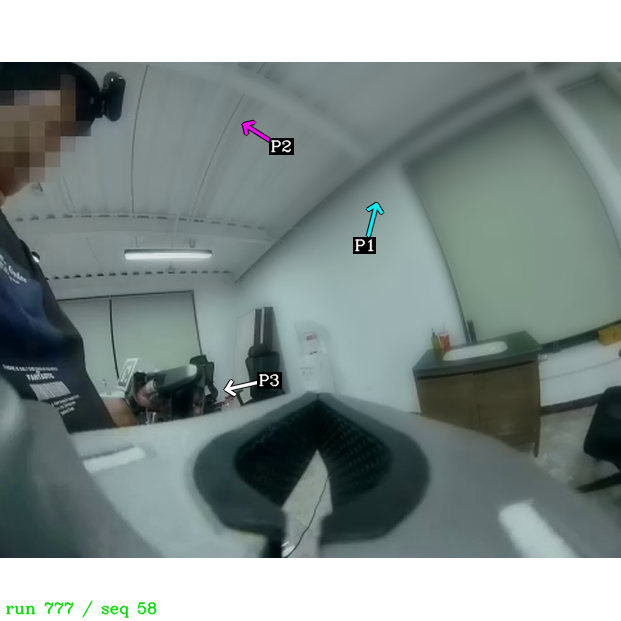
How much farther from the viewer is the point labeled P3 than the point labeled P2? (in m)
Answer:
~2.70 m
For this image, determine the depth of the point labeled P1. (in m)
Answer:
~1.80 m
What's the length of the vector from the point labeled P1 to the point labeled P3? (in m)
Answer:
~4.32 m
